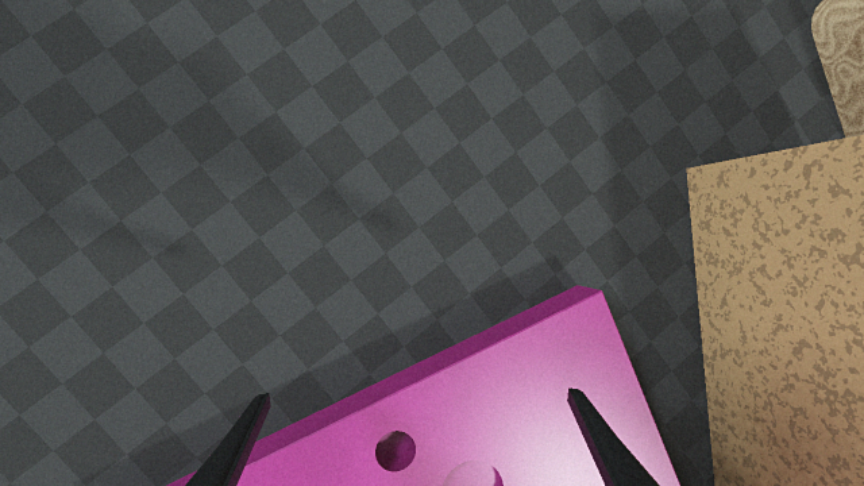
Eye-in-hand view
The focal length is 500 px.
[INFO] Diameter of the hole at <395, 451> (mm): 14 mm
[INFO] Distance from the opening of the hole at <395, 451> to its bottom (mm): 11 mm
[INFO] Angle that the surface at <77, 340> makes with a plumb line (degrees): 90 deg
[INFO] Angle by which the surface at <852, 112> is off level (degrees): 90 deg
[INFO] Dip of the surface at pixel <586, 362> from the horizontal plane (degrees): 0 deg
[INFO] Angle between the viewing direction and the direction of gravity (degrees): 10 deg
